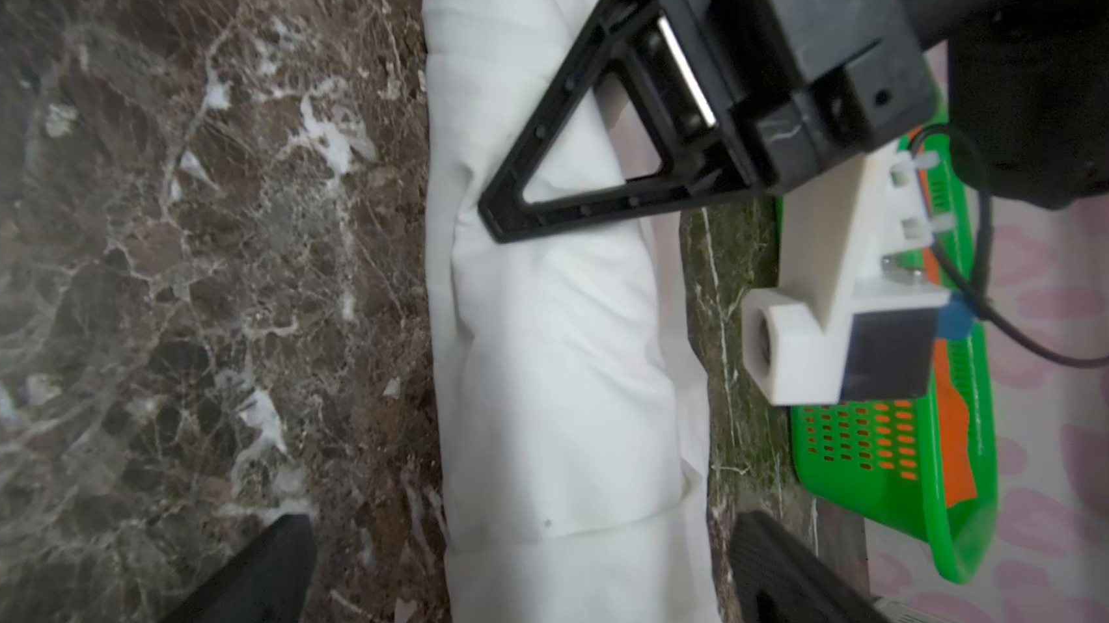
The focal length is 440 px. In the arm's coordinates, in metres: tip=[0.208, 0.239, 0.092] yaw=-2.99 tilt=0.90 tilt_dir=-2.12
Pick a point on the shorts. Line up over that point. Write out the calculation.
Shorts: pixel (572, 441)
Where the gripper would land: (376, 473)
Offset right in the image ≈ 0.041 m
Offset up in the image ≈ 0.014 m
Image right, in the arm's axes = (cos(yaw), sin(yaw)) = (cos(-2.99), sin(-2.99)) = (-0.989, -0.151)
Image up, in the arm's axes = (-sin(yaw), cos(yaw)) = (0.151, -0.989)
Move = offset right · image right + offset up · image up = 0.041 · (-0.989, -0.151) + 0.014 · (0.151, -0.989) = (-0.038, -0.020) m
New position = tip + move = (0.208, 0.239) + (-0.038, -0.020) = (0.170, 0.219) m
Distance to move = √((-0.038)² + (-0.020)²) = 0.043 m
Lined up already (within 0.02 m)? 0.043 ≥ 0.02, so no
